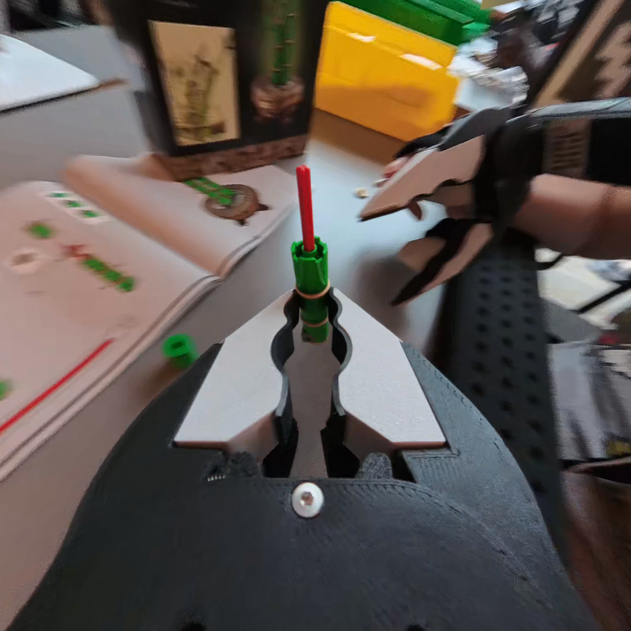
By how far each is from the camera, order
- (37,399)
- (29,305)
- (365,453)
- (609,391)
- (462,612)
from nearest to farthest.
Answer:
1. (462,612)
2. (365,453)
3. (37,399)
4. (29,305)
5. (609,391)

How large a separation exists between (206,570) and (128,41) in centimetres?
32.5

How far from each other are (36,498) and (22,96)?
1.379 ft

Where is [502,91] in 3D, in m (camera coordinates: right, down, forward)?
(0.548, -0.657, 0.776)

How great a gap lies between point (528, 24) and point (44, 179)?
154.7cm

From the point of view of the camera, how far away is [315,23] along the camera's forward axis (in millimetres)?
265

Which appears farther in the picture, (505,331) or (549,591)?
(505,331)

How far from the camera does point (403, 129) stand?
45.5cm

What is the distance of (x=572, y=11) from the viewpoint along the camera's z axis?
0.89 meters

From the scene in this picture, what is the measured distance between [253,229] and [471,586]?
0.28 meters

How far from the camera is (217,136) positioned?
0.907 ft

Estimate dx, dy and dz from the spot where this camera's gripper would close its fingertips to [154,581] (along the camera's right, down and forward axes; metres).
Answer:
(-0.024, 0.056, -0.112)

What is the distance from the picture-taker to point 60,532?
0.13 metres

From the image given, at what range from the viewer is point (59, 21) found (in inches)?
64.34

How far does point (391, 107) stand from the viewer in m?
0.43

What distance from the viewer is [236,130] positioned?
11.24 inches

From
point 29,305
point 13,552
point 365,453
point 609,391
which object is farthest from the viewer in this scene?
point 609,391

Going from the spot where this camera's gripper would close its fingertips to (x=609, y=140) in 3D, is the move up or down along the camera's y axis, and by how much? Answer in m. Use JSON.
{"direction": "up", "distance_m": 0.093}

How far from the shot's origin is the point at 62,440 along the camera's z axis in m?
0.15

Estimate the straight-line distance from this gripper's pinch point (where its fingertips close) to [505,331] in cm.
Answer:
19.6

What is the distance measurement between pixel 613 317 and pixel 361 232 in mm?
266

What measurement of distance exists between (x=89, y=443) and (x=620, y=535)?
1.103 ft

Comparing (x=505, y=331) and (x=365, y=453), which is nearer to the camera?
(x=365, y=453)

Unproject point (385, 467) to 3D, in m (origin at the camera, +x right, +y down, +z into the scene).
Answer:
(0.016, 0.033, 0.058)

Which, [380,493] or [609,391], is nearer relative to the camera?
[380,493]

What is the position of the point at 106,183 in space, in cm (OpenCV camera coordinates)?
(-19.2, -12.2, 24.4)

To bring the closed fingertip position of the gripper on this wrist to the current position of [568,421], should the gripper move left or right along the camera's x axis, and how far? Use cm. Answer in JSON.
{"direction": "right", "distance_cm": 21.4}
